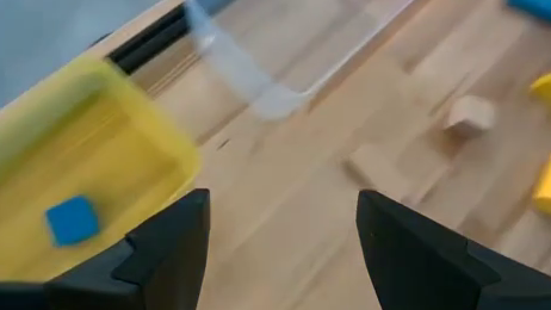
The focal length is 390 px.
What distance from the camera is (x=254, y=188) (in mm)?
349

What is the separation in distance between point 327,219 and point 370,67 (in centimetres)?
16.8

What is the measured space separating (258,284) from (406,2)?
13.51 inches

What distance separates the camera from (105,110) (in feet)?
1.097

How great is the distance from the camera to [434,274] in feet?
0.242

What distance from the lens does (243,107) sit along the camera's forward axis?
367 mm

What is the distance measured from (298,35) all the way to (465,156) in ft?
0.697

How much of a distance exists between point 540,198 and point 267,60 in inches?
11.87

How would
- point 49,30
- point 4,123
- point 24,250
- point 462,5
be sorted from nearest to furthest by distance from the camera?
1. point 4,123
2. point 24,250
3. point 462,5
4. point 49,30

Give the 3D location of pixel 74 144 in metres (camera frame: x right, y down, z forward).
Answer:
(-0.173, -0.009, 0.323)

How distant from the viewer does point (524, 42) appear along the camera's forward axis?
1.518 feet

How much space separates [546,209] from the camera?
0.400 m

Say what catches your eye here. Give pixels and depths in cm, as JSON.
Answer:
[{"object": "yellow bin", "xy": [51, 179], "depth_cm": 31.3}]

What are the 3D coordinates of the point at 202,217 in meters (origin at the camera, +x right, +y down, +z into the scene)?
(-0.017, 0.014, 0.088)

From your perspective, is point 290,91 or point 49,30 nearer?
point 290,91

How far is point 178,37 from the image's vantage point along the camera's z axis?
369mm

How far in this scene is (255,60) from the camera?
38.0 cm

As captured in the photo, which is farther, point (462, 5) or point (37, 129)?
point (462, 5)
